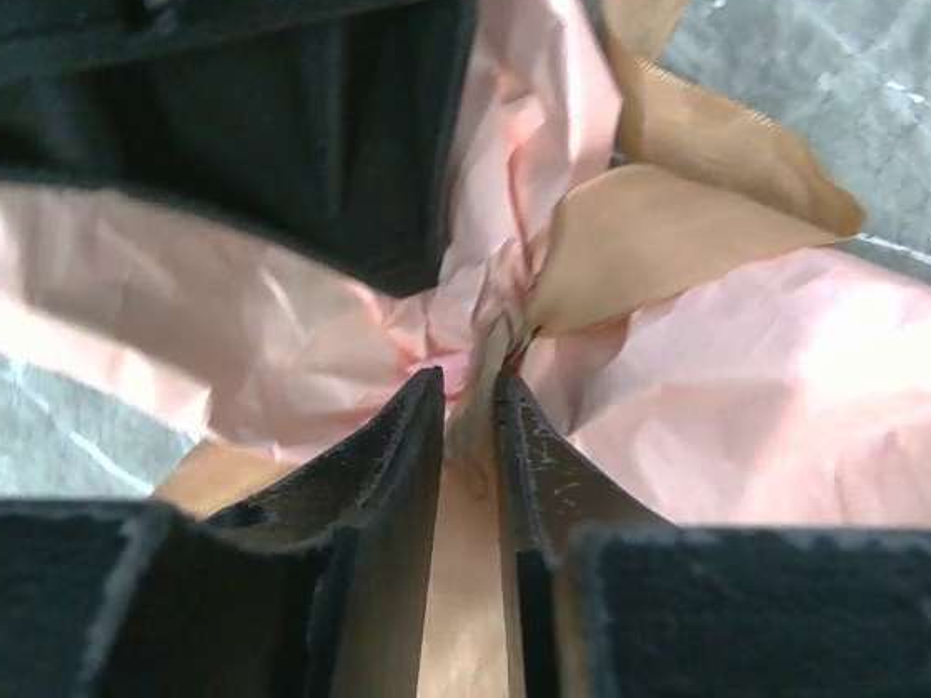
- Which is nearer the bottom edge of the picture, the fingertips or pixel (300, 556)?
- Pixel (300, 556) is nearer the bottom of the picture than the fingertips.
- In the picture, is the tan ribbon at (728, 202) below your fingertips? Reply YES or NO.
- NO.
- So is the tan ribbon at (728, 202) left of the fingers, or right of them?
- Pretty sure it's right.
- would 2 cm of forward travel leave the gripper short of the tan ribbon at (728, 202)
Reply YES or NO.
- YES
